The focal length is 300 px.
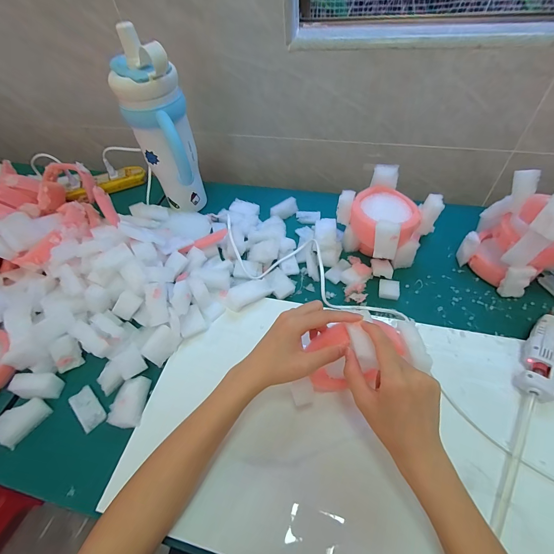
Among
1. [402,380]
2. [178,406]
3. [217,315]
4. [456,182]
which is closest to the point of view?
[402,380]

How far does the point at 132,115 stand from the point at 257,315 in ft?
1.199

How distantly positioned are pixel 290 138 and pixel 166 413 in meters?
0.615

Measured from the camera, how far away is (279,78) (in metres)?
0.615

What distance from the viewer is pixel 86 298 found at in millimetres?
438

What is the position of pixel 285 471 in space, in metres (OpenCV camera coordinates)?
(0.010, 0.213, 0.333)

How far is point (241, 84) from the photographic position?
2.097 ft

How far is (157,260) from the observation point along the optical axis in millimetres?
470

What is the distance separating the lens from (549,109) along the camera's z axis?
0.539m

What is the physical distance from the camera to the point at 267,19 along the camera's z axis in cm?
53.9

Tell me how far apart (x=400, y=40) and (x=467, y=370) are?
53.9 centimetres

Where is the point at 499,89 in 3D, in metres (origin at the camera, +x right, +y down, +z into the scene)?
(0.391, -0.331, 0.535)

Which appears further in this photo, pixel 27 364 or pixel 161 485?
pixel 27 364

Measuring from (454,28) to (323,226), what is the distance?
0.394 m

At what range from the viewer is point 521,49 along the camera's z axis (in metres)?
0.485

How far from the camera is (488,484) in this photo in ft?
1.022

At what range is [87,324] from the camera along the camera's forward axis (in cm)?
43.5

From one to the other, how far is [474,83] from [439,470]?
2.024 feet

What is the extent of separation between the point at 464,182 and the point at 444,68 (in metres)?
0.242

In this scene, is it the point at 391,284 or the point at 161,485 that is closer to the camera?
the point at 161,485

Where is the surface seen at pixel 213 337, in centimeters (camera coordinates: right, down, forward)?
(-9.3, 8.8, 44.5)

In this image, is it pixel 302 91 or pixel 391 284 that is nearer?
pixel 391 284

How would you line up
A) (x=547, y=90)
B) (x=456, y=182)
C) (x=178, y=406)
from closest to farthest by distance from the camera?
(x=178, y=406) < (x=547, y=90) < (x=456, y=182)
